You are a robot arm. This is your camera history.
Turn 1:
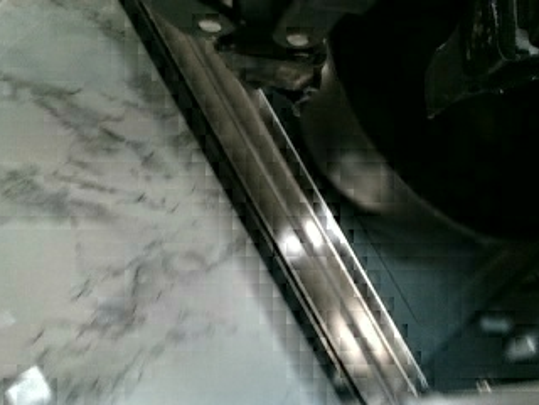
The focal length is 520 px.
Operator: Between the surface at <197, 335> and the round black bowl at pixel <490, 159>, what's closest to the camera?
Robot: The surface at <197, 335> is the nearer one.
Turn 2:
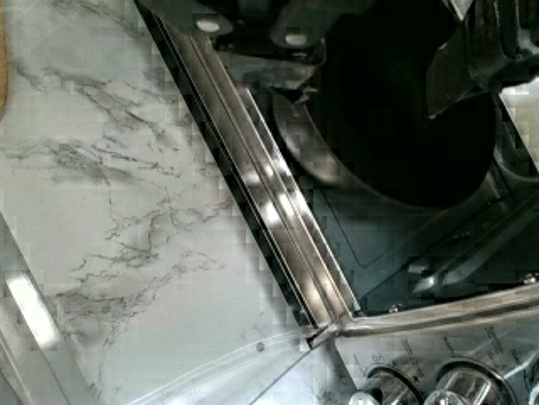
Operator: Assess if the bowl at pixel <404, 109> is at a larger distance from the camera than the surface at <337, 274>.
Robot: yes
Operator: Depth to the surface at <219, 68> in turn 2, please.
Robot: Maybe 32.3 centimetres.
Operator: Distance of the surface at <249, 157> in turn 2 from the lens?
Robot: Roughly 32.9 centimetres.
